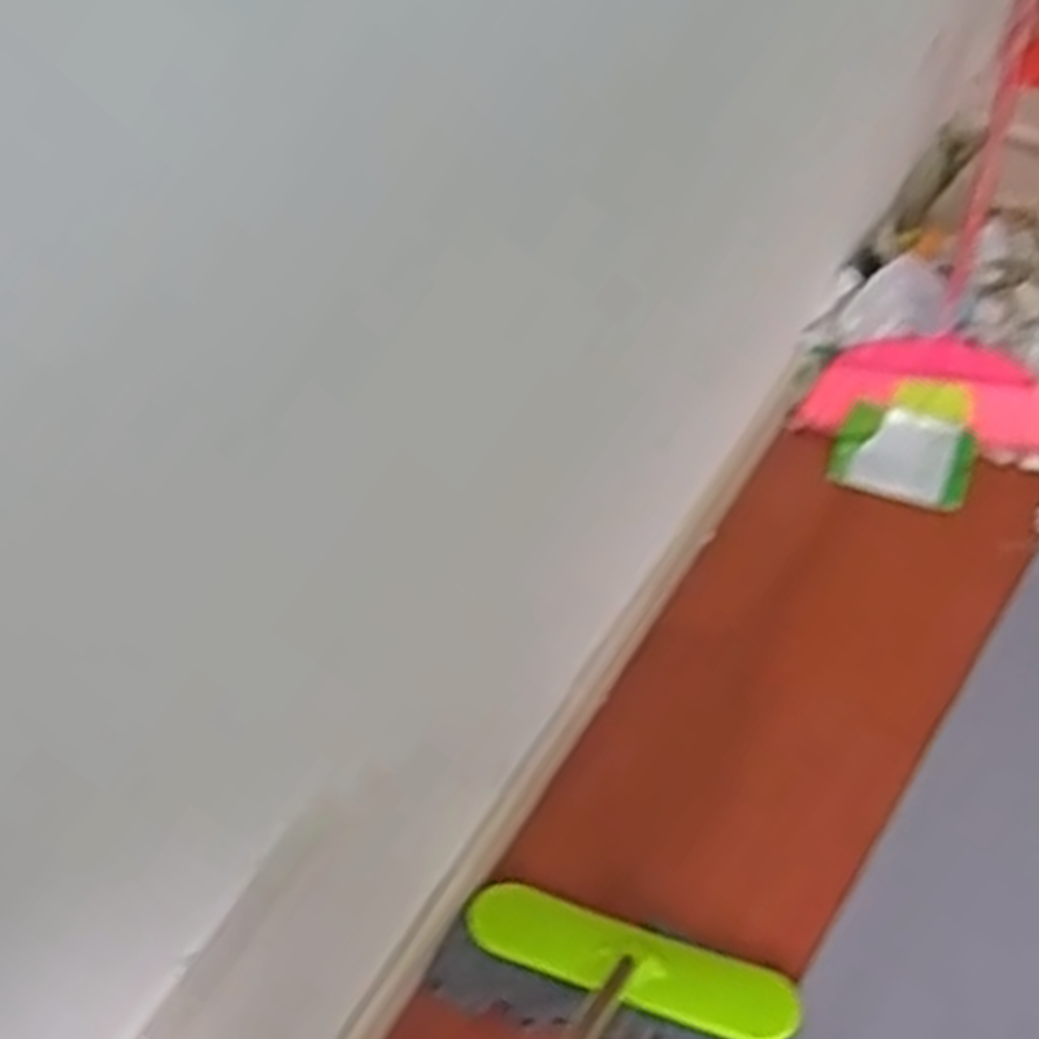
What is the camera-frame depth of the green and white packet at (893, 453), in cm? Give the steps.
Opposite edges: (829, 451), (978, 451)
Physical size parallel to the image plane: about 19.1 cm
Size in pixels = 978 - 829 = 149 px
Focal length: about 1420 px
Depth = focal length * physical size / size in pixels = 1420 * 19.1 / 149 = 182.0 cm
